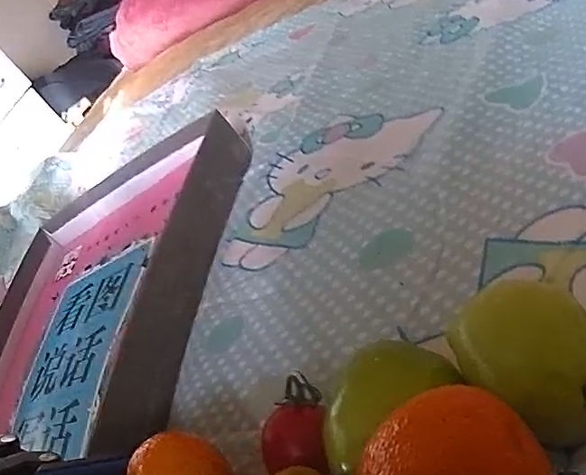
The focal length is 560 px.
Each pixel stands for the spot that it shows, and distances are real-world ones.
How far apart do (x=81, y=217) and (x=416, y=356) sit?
14.49 inches

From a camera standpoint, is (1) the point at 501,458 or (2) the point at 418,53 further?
(2) the point at 418,53

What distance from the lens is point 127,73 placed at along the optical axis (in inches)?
38.08

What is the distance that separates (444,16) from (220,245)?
21.5 centimetres

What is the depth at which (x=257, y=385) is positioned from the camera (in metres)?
0.216

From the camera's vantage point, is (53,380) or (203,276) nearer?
(203,276)

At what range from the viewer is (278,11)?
1.975 feet

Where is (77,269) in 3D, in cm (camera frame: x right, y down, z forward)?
(-17.3, 1.8, 41.9)

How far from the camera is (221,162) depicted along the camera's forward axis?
1.106ft

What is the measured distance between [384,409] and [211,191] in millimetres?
207

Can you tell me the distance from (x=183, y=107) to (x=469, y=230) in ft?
1.300

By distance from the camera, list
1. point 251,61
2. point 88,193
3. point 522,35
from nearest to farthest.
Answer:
1. point 522,35
2. point 88,193
3. point 251,61

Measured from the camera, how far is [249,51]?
0.538 m

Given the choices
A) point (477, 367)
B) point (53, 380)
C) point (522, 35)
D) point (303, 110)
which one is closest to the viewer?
point (477, 367)

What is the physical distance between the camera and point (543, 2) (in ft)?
0.979

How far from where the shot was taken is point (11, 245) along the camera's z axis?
0.621 meters

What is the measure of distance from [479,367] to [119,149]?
515 mm

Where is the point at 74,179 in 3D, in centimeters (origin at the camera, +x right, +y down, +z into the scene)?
(-26.2, -7.7, 62.3)

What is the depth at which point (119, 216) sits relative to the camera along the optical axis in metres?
0.418

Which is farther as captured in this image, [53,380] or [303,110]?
[303,110]

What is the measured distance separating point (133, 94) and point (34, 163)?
982 mm

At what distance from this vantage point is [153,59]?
89.9cm

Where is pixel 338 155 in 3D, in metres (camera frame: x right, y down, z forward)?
(0.023, -0.044, 0.298)
